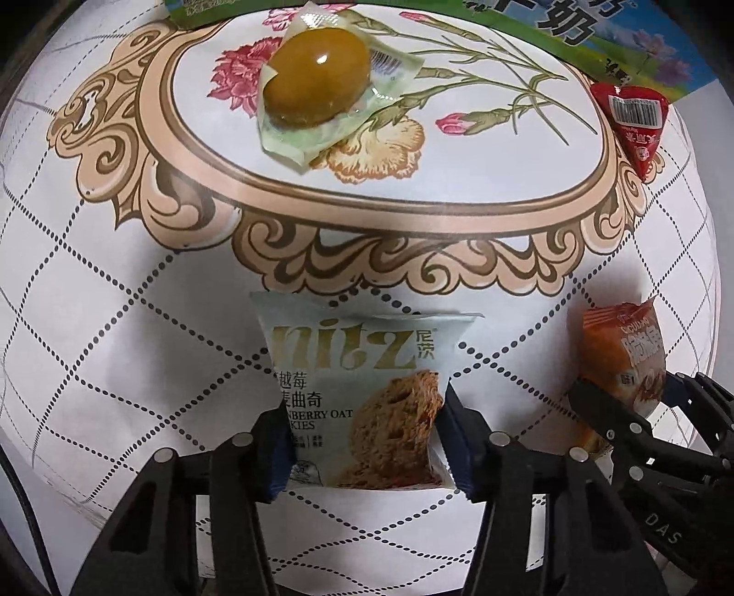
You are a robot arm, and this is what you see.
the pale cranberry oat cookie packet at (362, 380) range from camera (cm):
8.9
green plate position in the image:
No green plate in this image.
